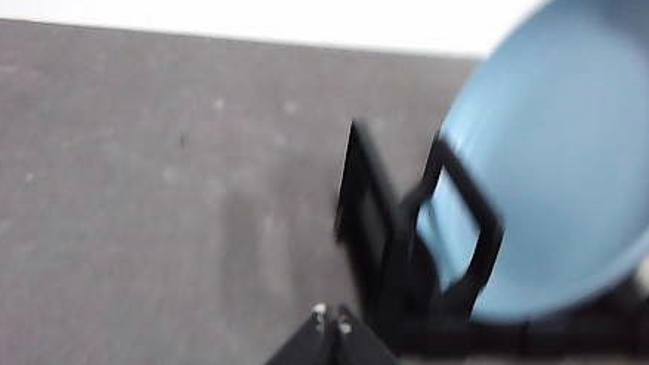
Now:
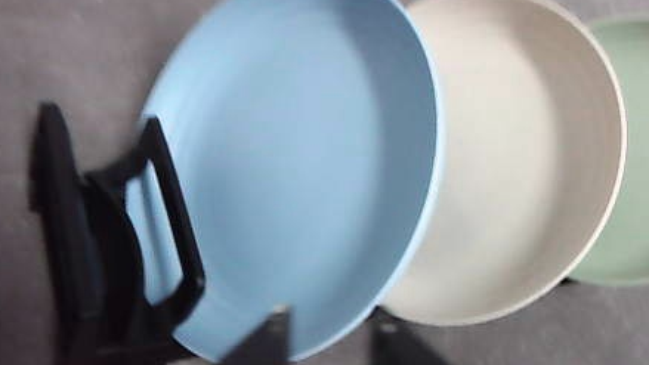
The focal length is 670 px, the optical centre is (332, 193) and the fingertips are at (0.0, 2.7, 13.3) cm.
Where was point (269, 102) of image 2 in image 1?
[550, 117]
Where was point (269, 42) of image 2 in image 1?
[550, 61]
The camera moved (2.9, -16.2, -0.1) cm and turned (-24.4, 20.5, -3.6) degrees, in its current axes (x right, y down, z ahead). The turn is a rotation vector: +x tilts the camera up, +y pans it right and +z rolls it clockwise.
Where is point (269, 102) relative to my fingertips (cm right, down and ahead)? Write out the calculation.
Match in image 1: (550, 117)
Lens distortion: small
Without the rotation = (550, 117) rotated by (24.4, -20.5, 3.6) degrees = (327, -188)
Disparity in y = -188 - 102 = -290 px
Pixels from centre = -188 - 193 = -381 px
Depth = (focal length × move down - pixels from centre × move ahead) / disparity = (670 × (-16.2) - (-381) × (-0.1)) / (-290) = (-10854 - 38.1) / (-290) = -10892.1 / (-290) = 37.6 cm
Right of the camera = (x - centre x) × depth / focal length = (269 - 332) × 37.6 / 670 = -3.5 cm
Down from the camera = (y - centre y) × depth / focal length = (102 - 193) × 37.6 / 670 = -5.1 cm
Offset = (right, down, depth) - fingertips = (-3.5, -5.1, 37.6) - (0.0, 2.7, 13.3) = (-3.5, -7.8, 24.3) cm
Between the fingers? no
